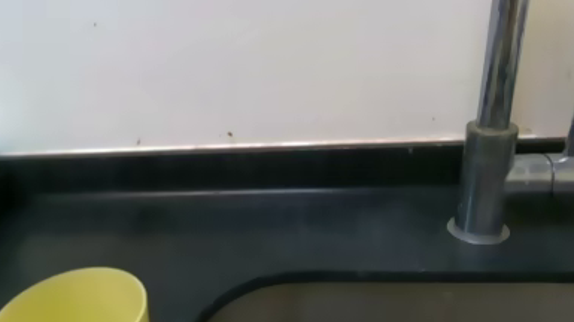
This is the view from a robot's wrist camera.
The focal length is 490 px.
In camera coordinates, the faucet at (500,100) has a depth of 0.366 m.
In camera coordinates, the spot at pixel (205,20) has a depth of 0.452 m.
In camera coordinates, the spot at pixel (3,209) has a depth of 0.493 m.
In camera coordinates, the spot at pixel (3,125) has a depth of 0.507 m.
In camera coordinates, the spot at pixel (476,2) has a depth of 0.435 m.
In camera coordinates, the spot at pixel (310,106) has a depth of 0.479 m.
